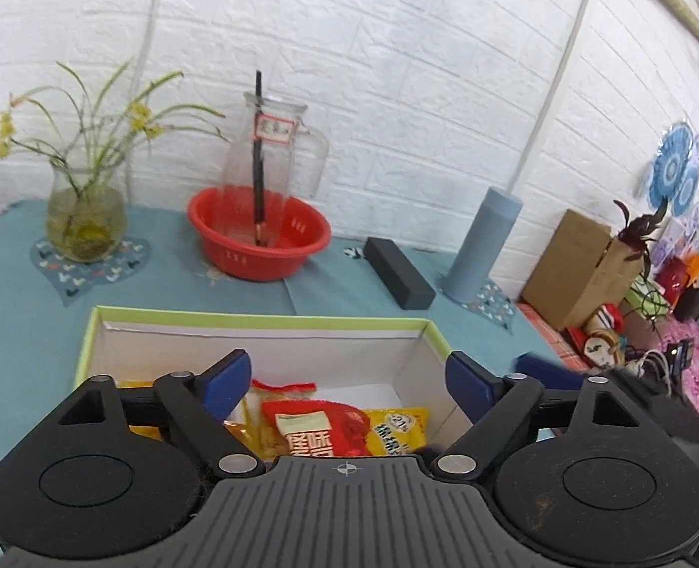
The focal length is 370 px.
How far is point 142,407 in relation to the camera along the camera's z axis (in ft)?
0.272

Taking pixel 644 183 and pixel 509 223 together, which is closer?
pixel 509 223

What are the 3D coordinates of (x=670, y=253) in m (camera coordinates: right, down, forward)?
(1.342, -0.109, 1.117)

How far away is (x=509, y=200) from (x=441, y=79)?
222 millimetres

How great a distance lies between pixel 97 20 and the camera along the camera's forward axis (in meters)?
0.310

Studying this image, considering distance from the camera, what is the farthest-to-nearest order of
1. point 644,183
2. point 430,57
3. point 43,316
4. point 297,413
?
point 644,183 > point 430,57 > point 43,316 > point 297,413

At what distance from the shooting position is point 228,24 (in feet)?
1.256

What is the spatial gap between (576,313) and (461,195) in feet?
1.371

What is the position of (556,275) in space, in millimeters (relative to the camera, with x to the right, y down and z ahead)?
(495, -16, 792)

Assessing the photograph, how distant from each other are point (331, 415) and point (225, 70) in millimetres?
444

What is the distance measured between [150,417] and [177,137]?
0.486 m

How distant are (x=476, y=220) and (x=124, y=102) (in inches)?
21.30

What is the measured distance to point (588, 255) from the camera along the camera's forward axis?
71.4 centimetres

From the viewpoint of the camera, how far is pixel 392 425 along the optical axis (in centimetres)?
29.0

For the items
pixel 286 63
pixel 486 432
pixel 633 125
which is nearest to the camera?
pixel 486 432

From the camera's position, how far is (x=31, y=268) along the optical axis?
1.047 feet

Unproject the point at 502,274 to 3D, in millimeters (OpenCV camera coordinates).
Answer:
(362, -21, 830)

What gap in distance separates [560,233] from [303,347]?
2.455 ft

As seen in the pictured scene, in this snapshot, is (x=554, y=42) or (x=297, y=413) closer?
(x=297, y=413)

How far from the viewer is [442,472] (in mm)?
61

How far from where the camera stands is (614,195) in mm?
800

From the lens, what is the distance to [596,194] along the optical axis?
77.5 centimetres
